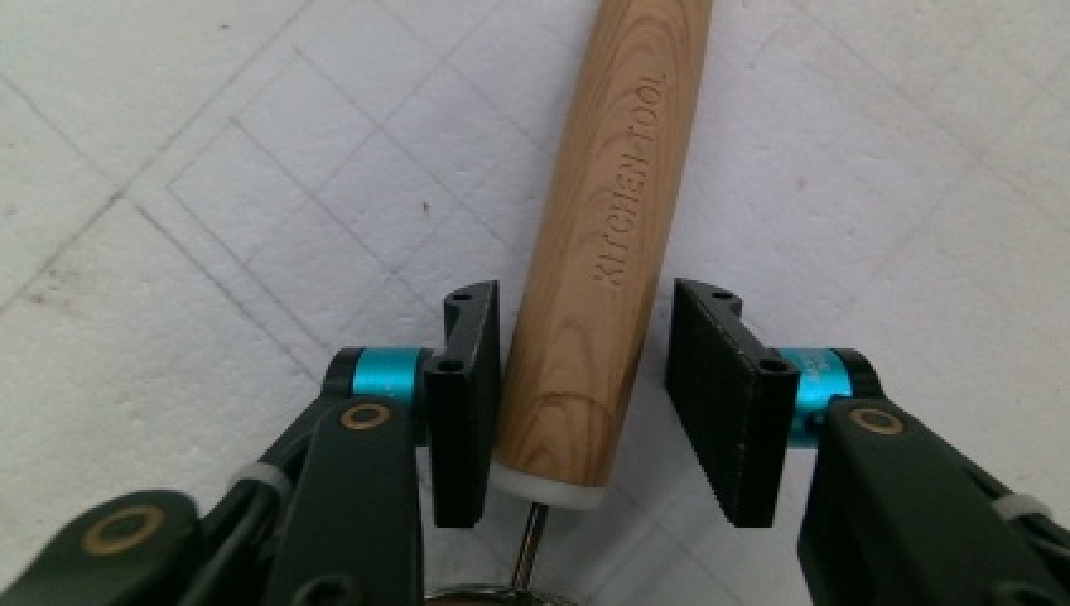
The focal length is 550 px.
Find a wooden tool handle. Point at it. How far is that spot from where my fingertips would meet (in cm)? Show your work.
Where the fingertips would meet: pixel (581, 339), depth ≈ 11.4 cm
Wooden tool handle: pixel (606, 215), depth ≈ 7.9 cm
Forward = object depth - fingertip depth = 7.9 - 11.4 = -3.5 cm
Right of the fingertips ≈ 0.1 cm
Down from the fingertips ≈ -2.0 cm
Total distance = √(forward² + right² + down²) = √((-3.5)² + 0.1² + (-2.0)²) = 4.0 cm
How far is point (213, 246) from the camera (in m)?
0.112
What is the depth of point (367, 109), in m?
0.114
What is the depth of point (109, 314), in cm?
11.1
